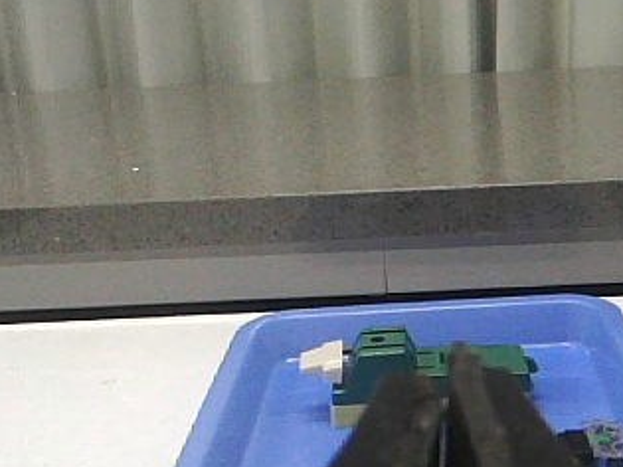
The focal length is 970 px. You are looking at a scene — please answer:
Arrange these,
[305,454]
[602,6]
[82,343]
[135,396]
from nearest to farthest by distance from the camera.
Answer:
[305,454], [135,396], [82,343], [602,6]

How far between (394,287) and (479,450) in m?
0.673

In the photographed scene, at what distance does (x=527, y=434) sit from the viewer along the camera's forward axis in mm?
92

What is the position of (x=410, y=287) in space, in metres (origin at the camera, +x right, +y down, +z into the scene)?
(0.077, 0.043, 0.759)

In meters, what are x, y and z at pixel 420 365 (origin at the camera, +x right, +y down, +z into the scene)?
(0.064, 0.078, 0.573)

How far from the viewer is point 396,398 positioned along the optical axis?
103 mm

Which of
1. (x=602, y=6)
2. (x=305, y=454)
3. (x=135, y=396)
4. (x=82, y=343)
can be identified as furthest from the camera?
(x=602, y=6)

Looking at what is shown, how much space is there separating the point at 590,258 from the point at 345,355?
244 mm

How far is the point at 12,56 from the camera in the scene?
49.38 inches

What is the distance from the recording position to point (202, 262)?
30.27 inches

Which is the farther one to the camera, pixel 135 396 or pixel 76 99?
pixel 76 99

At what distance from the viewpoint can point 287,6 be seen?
44.96 inches

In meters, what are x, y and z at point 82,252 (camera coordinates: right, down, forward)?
(-0.172, 0.014, 0.776)

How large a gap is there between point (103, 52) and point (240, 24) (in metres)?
0.194

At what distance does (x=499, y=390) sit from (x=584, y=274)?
2.162 ft

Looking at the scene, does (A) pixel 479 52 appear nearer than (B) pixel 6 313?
No

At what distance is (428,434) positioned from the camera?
95 millimetres

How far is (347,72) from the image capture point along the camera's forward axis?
1.150 m

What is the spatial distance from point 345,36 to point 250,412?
63.7 cm

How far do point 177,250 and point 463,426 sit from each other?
2.230 ft

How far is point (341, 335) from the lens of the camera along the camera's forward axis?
0.671m

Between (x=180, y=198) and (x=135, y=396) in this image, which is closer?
(x=135, y=396)

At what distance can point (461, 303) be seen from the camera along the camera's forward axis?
0.671 m
